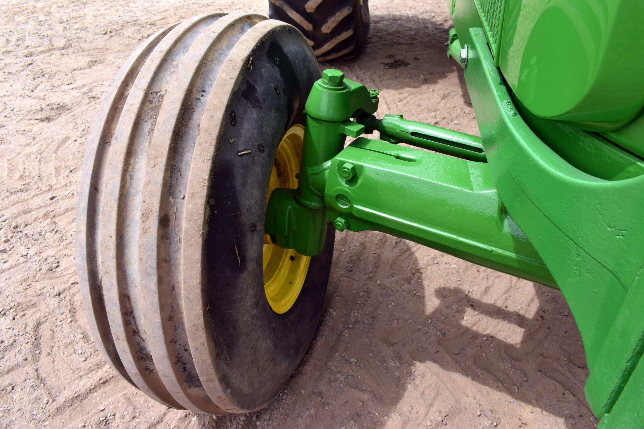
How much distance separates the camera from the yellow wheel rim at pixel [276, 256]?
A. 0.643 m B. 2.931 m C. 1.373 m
C. 1.373 m
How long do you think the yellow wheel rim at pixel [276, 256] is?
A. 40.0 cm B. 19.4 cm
A. 40.0 cm
